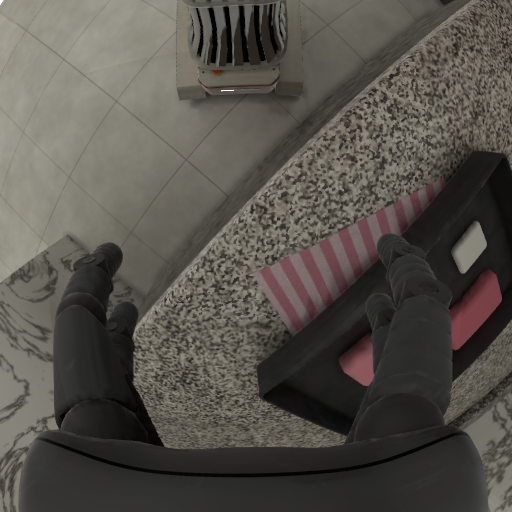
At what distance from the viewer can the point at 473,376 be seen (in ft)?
1.76

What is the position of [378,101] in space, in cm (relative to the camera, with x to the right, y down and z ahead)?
(15.5, -19.6, 27.2)

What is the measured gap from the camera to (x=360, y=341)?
378 millimetres

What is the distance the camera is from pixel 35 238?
3.913 feet

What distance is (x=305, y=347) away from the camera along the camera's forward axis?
1.107 feet

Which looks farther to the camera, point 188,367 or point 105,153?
point 105,153

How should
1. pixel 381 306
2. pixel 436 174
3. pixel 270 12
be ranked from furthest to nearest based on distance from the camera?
pixel 270 12 → pixel 436 174 → pixel 381 306

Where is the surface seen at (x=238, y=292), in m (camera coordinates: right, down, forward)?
(-0.025, 0.053, 0.379)

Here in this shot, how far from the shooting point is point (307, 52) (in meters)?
0.89

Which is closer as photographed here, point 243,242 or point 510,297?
point 243,242

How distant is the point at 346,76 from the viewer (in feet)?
3.06

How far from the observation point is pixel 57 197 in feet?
3.63

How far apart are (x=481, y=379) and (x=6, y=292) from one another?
170.3cm

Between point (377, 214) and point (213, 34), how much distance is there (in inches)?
27.75

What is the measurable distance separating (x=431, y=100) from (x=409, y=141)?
76mm

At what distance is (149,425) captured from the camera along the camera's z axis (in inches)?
2.88

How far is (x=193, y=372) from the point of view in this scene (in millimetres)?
451

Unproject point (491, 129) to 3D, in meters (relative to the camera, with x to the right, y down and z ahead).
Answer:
(0.383, -0.205, 0.275)

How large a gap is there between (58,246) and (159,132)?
76.2cm

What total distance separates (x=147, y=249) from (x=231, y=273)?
1019 millimetres

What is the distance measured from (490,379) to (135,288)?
5.400 ft

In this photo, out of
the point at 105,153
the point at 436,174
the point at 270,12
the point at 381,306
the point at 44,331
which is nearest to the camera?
the point at 381,306

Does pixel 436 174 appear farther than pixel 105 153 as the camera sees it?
No
